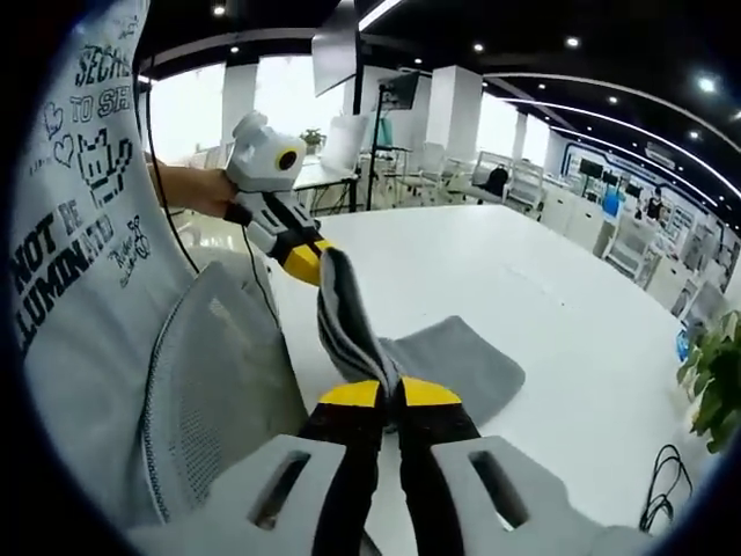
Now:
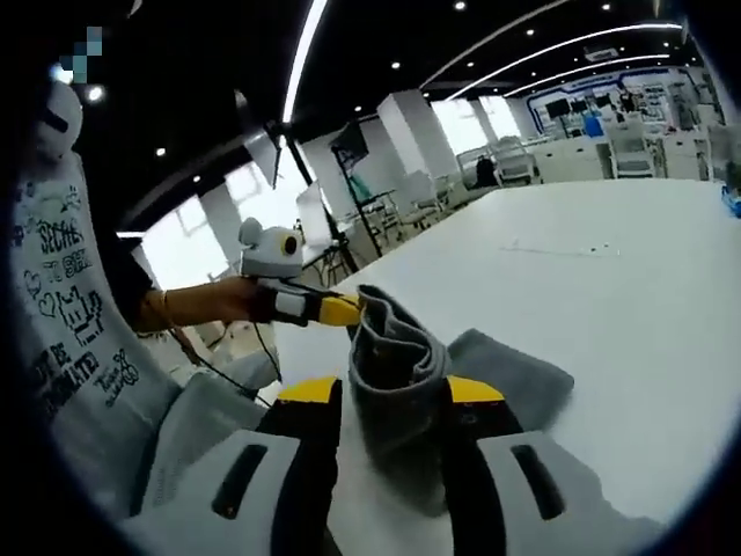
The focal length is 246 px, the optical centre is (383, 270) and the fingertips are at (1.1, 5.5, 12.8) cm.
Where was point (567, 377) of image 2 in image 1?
[522, 371]
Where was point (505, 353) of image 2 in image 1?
[478, 341]
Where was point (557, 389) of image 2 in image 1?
[513, 379]
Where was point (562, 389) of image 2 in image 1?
[516, 380]
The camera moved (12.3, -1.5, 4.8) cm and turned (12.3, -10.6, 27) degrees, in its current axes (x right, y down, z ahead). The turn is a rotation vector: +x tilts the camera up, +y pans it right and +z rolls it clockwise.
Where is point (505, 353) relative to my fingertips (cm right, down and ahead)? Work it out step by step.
Same point in image 1: (478, 341)
Lens distortion: significant, but it mostly cancels in the depth
Without the rotation = (478, 341) rotated by (-12.3, 10.6, -27) degrees = (584, 338)
Parallax in x = 584 - 505 = 79 px
Pixels from centre = 584 - 383 = 201 px
Depth = (focal length · move right - pixels from centre · move ahead) / parallax = (246 · 12.3 - 201 · 4.8) / 79 = (3025.8 - 964.8) / 79 = 2061 / 79 = 26.1 cm
Right of the camera ≈ 14.8 cm
Down from the camera ≈ 10.1 cm
From the fingertips = (right, down, depth) - fingertips = (14.8, 10.1, 26.1) - (1.1, 5.5, 12.8) = (13.7, 4.6, 13.3) cm
Between the fingers? no
